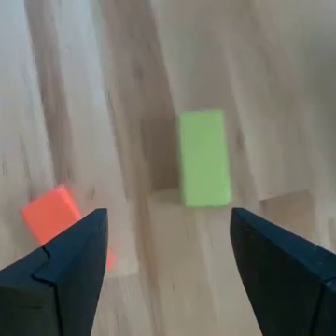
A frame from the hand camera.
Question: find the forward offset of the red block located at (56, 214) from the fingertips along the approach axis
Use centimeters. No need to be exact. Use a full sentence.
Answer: For the fingertips to be even with the red block located at (56, 214), the arm must advance 7cm.

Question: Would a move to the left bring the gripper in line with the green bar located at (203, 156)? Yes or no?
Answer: no

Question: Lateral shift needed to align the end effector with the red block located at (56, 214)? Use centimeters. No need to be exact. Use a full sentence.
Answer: I need to move sideways to line up with the red block located at (56, 214), and the move is 6cm to the left.

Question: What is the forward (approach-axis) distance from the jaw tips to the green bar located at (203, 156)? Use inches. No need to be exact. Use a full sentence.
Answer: Along where the gripper points, the separation between its tips and the green bar located at (203, 156) is 4in.

